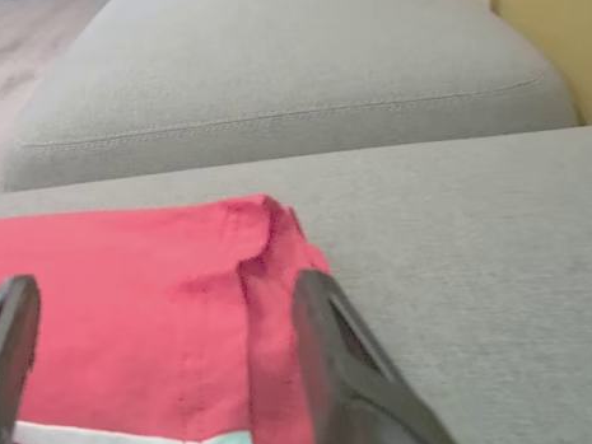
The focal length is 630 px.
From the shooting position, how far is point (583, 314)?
251 millimetres

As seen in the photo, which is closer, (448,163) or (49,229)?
(49,229)

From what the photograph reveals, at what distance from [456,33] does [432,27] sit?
0.03 meters

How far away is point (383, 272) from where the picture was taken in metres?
0.28

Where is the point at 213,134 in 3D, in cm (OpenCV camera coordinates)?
(-7.6, -8.1, 57.7)

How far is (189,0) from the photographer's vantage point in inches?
34.10

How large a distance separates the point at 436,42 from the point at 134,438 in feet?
1.85

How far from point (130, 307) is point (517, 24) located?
724 mm

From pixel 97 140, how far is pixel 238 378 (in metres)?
0.46

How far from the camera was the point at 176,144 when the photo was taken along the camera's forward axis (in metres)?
0.57

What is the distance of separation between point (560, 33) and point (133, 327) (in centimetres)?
62.5

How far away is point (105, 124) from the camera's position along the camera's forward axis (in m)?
0.58

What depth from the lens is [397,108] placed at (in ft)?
1.91

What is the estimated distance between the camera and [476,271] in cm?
27.6

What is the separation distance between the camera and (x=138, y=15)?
84.4 centimetres

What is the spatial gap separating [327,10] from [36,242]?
58.1cm

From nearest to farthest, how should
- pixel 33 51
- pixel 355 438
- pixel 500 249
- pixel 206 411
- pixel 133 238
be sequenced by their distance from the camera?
pixel 355 438 < pixel 206 411 < pixel 133 238 < pixel 500 249 < pixel 33 51

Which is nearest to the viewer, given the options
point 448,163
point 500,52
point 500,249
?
point 500,249

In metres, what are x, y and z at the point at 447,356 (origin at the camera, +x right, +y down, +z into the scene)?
(0.051, 0.047, 0.233)

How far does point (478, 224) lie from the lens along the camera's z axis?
311mm

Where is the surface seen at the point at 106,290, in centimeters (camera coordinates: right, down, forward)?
(-6.2, 2.3, 20.0)

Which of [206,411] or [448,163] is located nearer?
[206,411]
